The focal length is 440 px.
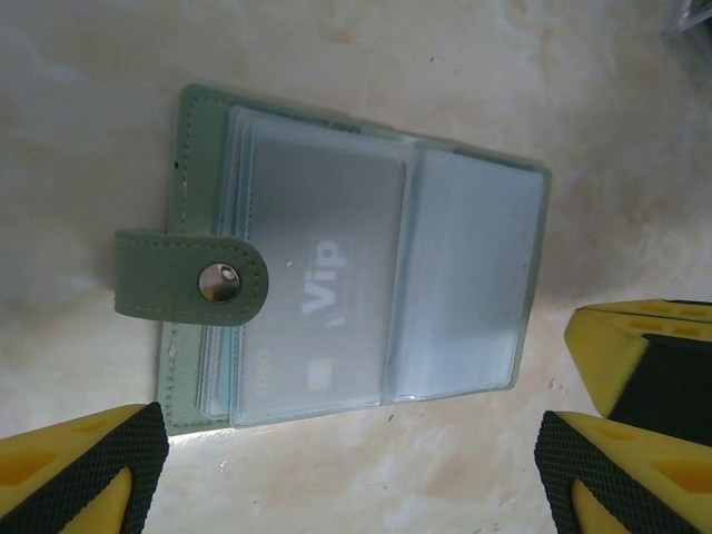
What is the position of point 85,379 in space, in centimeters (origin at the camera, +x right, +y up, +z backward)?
(-7.5, -3.1, -12.4)

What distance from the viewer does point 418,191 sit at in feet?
0.55

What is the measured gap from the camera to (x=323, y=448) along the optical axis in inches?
6.59

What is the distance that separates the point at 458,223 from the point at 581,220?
0.275 feet

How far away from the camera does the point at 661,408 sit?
5.69 inches

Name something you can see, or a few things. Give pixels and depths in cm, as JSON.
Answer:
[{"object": "card holder", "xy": [198, 122], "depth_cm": 12.6}]

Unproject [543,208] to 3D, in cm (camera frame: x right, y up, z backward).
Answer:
(9.1, 2.9, -20.4)

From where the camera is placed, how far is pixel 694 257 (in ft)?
0.93

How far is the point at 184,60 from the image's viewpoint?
0.401 ft

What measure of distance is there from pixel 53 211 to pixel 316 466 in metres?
0.12

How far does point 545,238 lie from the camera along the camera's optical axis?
0.684 ft

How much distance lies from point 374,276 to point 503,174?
7.5 cm

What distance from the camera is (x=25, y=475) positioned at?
0.07m

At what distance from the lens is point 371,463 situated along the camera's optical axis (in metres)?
0.18

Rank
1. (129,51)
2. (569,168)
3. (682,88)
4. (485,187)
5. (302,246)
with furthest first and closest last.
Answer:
(682,88)
(569,168)
(485,187)
(302,246)
(129,51)

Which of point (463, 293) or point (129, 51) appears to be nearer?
point (129, 51)

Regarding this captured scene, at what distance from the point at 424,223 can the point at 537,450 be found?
0.315ft

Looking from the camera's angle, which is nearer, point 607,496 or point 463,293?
point 607,496
